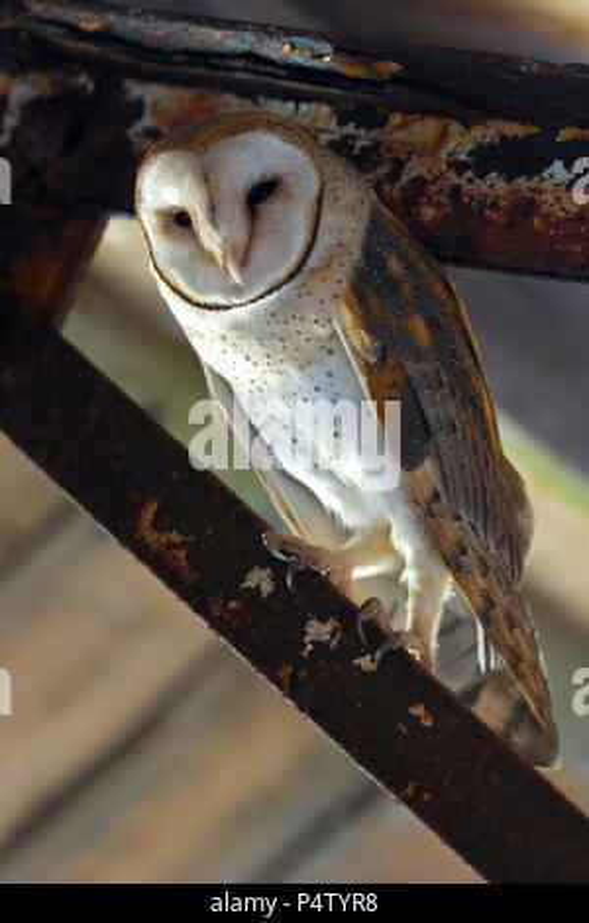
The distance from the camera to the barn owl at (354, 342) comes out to 83.4 cm.
